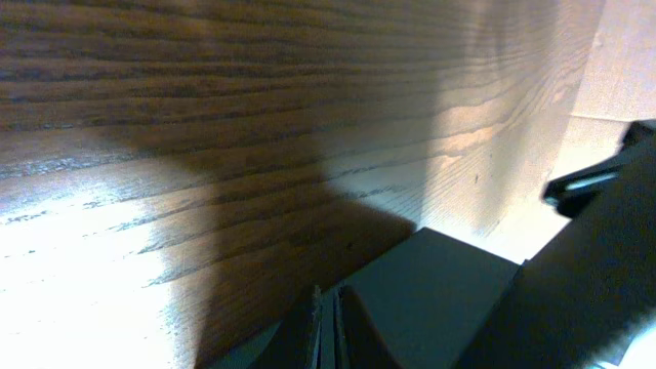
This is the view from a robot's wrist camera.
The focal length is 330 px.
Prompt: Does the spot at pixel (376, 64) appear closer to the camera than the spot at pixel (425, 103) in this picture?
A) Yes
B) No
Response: A)

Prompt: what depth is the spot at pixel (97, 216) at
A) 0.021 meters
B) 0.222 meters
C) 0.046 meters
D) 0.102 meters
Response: D)

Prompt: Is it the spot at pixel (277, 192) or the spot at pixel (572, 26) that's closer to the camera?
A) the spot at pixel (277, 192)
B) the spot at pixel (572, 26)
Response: A)

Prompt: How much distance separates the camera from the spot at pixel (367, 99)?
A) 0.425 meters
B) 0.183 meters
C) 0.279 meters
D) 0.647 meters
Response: B)

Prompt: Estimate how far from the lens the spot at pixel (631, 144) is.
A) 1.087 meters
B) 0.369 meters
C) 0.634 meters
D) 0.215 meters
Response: D)

